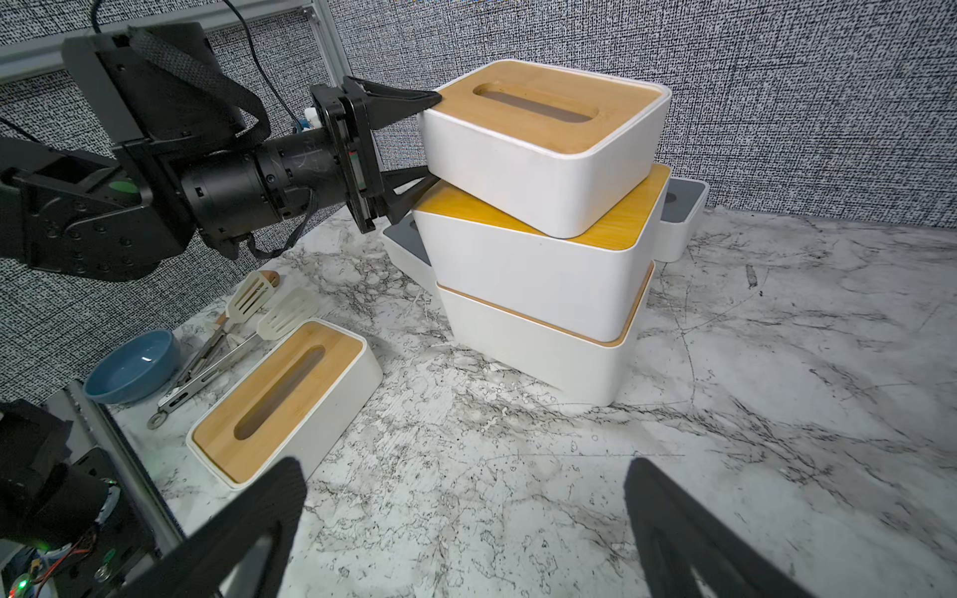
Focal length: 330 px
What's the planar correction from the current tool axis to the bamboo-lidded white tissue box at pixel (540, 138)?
47 millimetres to the right / 73 millimetres up
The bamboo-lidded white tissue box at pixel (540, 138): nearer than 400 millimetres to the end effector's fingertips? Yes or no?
yes
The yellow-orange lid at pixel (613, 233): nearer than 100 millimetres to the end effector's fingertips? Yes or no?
no
